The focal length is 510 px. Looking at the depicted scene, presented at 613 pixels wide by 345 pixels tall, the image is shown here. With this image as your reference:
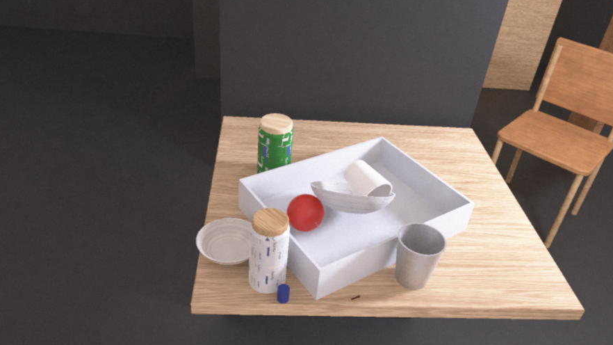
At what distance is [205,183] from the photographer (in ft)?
8.771

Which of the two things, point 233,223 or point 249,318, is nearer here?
point 233,223

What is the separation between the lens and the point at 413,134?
4.737 ft

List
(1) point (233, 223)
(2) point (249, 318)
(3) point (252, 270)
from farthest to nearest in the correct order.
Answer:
(2) point (249, 318) > (1) point (233, 223) > (3) point (252, 270)

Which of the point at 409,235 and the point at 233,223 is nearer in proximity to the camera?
the point at 409,235

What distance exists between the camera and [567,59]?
246.8 cm

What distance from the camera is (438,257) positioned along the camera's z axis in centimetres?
90.6

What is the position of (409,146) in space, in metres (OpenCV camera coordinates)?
(0.282, -0.071, 1.389)

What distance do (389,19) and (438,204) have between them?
0.518 m

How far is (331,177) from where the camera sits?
123.2 centimetres

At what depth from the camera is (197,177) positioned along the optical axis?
8.898 ft

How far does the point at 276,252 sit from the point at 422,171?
466 mm

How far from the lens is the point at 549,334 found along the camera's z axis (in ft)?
6.731

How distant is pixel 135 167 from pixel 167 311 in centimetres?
101.6

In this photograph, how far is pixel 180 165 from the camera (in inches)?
109.96

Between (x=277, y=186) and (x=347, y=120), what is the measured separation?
45.4cm

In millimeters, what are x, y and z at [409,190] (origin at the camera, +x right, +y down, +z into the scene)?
(245, 42, 1216)

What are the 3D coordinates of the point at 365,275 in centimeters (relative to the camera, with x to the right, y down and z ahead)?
(11.4, 19.8, 97.5)

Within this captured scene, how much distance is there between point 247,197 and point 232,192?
0.108m

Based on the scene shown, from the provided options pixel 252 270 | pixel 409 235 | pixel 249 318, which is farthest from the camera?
pixel 249 318

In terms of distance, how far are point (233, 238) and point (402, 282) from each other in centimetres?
34.1

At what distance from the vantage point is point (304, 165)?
1.158 metres

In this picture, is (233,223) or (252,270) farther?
(233,223)
